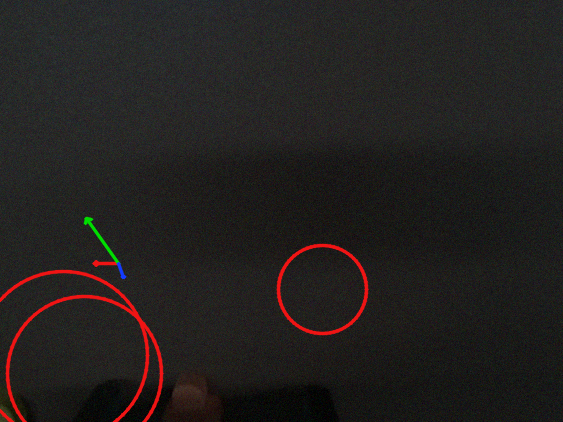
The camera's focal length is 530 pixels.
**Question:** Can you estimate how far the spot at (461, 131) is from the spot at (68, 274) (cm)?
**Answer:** 11.4 cm

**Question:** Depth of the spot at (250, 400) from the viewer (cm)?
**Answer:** 15.4 cm

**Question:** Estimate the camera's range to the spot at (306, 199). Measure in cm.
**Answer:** 14.4 cm

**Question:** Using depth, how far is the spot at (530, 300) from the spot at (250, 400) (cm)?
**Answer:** 8.5 cm

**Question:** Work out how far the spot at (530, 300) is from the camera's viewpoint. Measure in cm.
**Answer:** 15.1 cm

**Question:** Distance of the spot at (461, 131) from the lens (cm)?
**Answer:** 14.2 cm

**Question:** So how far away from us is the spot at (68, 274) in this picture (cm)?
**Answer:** 14.6 cm

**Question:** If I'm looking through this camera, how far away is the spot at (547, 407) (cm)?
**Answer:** 15.7 cm

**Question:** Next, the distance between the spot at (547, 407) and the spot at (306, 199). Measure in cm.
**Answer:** 9.5 cm

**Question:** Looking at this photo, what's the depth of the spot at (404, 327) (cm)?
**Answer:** 15.1 cm

